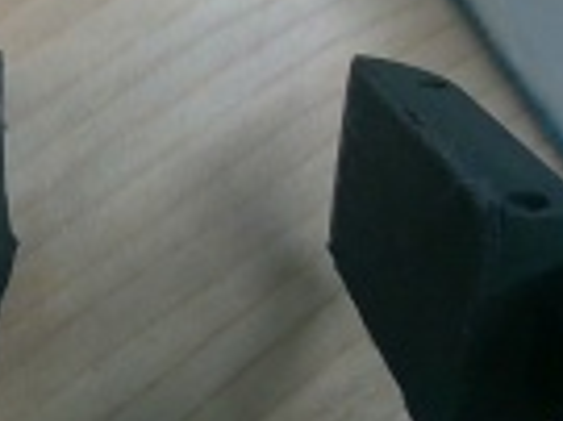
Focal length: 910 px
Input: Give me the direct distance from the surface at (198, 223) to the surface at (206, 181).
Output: approx. 6 mm
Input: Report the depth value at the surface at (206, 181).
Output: approx. 117 mm
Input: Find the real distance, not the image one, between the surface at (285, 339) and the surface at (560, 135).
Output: approx. 48 mm
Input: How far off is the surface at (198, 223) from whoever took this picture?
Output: approx. 114 mm
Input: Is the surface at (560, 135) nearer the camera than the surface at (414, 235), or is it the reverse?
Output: the surface at (414, 235)
